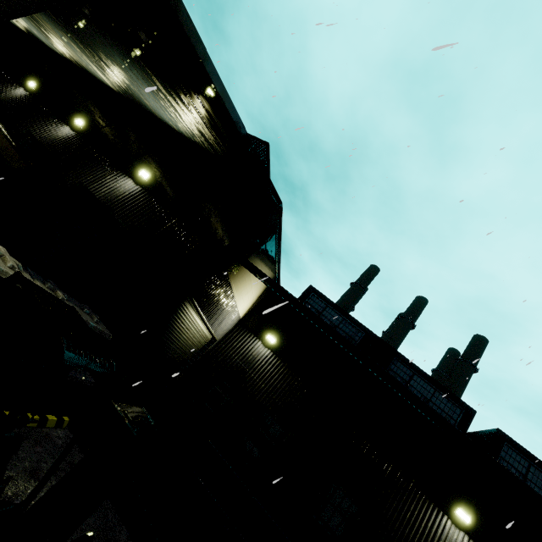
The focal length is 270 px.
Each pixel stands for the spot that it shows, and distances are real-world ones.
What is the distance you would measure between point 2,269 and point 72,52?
40.9 feet

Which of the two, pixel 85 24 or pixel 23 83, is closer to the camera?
pixel 85 24

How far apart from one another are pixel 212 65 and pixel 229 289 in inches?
287

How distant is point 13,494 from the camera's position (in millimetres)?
3623

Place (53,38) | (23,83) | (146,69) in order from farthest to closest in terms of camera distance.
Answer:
1. (23,83)
2. (53,38)
3. (146,69)

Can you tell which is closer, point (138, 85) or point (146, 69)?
point (146, 69)

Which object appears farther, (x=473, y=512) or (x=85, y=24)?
(x=473, y=512)

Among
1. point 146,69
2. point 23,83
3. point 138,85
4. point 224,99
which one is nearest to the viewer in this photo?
point 224,99

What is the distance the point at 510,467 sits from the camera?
12.9 meters

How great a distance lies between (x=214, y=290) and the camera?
32.0 ft

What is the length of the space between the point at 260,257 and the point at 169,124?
235 inches

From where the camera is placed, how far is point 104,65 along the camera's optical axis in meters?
9.13

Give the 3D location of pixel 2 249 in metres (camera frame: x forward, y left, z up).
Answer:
(3.72, 3.68, 0.30)

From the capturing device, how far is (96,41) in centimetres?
737

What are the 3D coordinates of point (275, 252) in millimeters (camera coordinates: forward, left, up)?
(11781, -202, 792)

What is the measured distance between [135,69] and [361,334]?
51.6 ft

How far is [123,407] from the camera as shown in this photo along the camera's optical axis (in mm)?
2141

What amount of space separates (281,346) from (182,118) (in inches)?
389

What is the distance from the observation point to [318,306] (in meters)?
17.2

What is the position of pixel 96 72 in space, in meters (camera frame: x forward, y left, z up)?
(11.09, 7.16, 8.13)

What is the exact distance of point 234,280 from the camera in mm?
10422

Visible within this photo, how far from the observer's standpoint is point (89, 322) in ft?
16.2

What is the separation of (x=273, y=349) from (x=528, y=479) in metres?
13.3
